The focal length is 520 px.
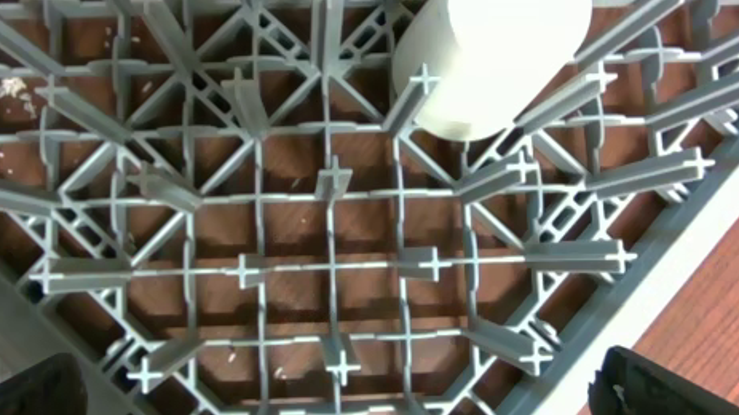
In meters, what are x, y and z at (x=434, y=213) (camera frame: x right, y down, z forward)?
(0.036, 0.003, 0.298)

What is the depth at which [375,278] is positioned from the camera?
0.957 feet

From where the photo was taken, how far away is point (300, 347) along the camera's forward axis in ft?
0.934

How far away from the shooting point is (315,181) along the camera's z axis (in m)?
0.291

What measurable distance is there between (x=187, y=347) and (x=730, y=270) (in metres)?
0.308

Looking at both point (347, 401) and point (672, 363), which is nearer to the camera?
point (347, 401)

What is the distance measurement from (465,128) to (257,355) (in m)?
0.164

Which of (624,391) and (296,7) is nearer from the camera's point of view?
(624,391)

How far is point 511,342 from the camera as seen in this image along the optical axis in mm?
231

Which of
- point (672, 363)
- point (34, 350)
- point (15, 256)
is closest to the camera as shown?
point (34, 350)

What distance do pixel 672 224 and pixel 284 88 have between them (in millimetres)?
228

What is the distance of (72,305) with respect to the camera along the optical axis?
27.1cm

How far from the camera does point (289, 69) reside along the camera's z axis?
0.289 m

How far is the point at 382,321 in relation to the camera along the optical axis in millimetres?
291

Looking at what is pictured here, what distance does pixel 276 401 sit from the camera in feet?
0.917

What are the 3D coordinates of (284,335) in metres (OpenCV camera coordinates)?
(-0.047, 0.071, 0.284)

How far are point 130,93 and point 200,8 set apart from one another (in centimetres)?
6.2

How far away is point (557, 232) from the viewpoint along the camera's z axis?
0.292 m

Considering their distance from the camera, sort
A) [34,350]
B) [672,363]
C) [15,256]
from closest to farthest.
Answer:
1. [34,350]
2. [15,256]
3. [672,363]

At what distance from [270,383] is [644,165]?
22.2 centimetres

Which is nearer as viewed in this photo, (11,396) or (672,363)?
(11,396)

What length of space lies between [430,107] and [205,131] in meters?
0.118

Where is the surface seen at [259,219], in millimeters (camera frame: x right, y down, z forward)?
(-59, 6, 274)
